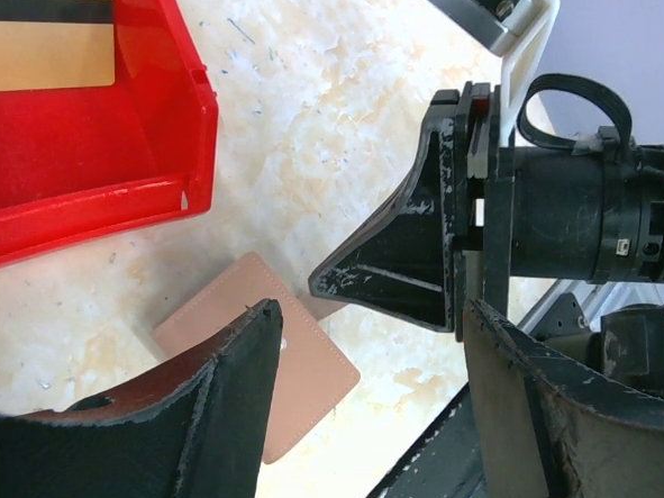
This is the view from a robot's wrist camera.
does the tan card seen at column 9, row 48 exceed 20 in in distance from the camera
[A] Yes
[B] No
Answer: [B]
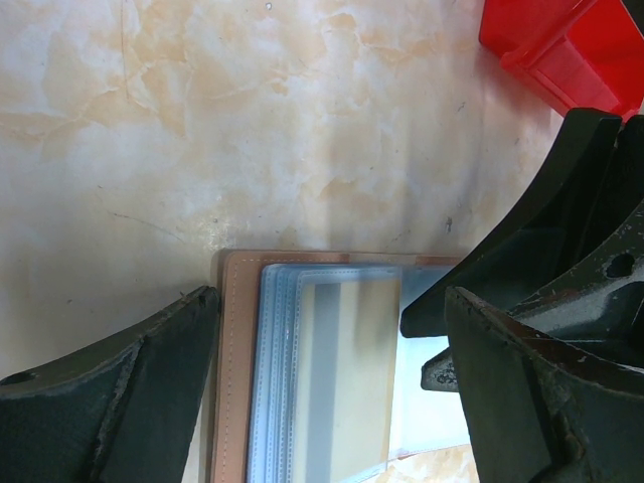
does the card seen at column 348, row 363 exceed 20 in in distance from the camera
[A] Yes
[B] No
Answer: [B]
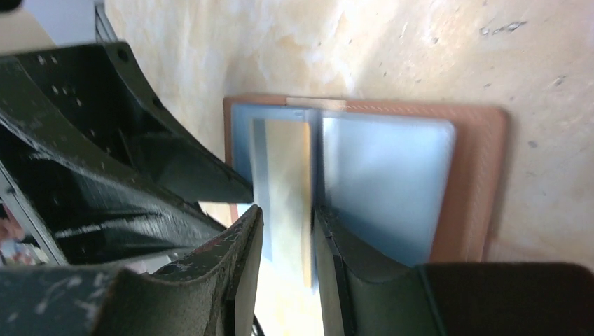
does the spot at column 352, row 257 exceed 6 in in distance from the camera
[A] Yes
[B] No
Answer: [B]
